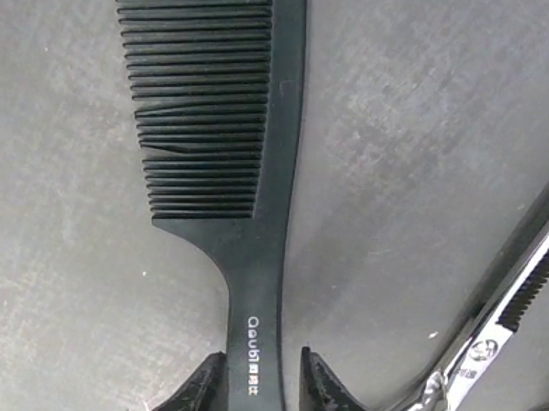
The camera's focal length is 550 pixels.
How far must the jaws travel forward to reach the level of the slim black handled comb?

1.2 in

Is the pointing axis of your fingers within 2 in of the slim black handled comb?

No

